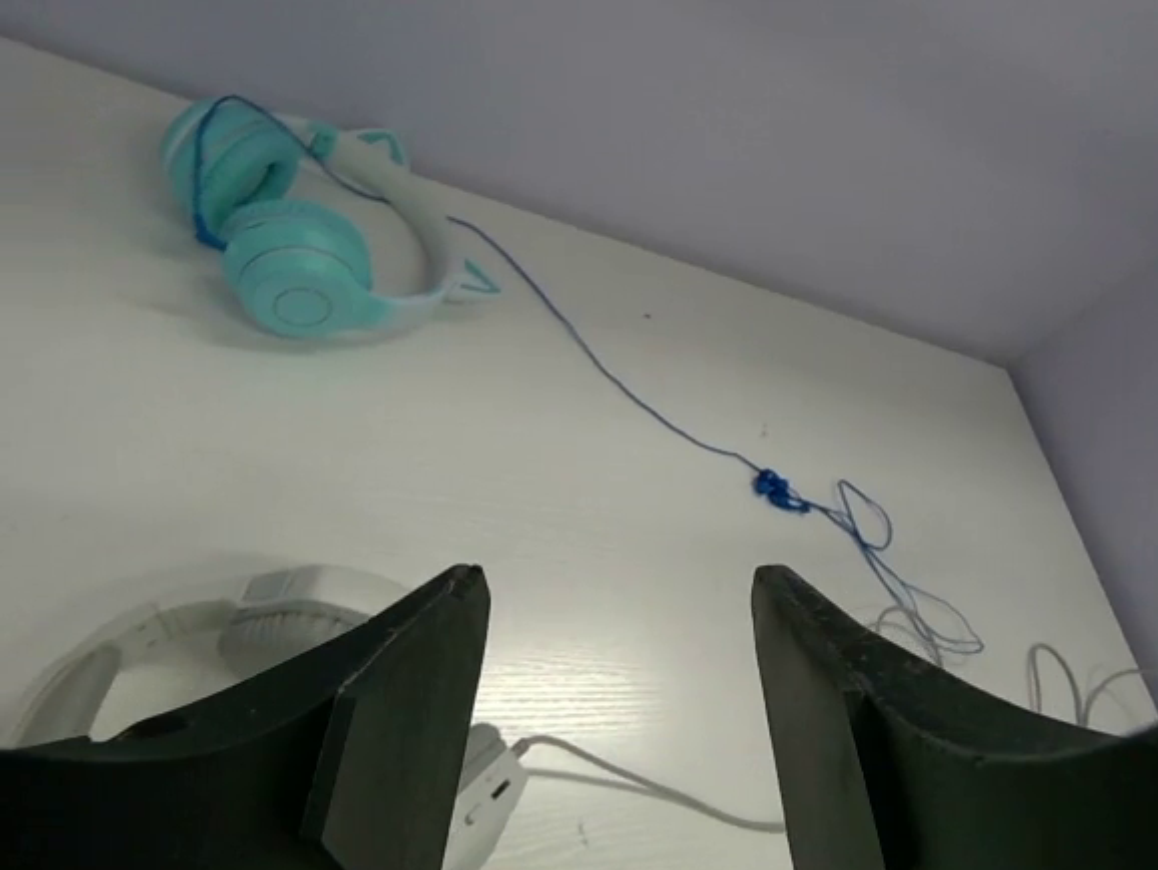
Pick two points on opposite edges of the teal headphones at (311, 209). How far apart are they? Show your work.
Actual span ~ 16.8 cm
Edge pixels: (235, 97), (391, 327)
Span in the image = sqrt((391 - 235)**2 + (327 - 97)**2) = 278 px
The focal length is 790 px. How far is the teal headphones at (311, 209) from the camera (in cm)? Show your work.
Depth = focal length * actual span / span in the image = 790 * 16.8 / 278 = 47.7 cm
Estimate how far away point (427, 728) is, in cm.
11.0
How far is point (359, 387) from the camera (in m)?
0.513
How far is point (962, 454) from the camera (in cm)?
85.8
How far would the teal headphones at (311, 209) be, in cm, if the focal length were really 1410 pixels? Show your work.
Depth = focal length * actual span / span in the image = 1410 * 16.8 / 278 = 85.2 cm
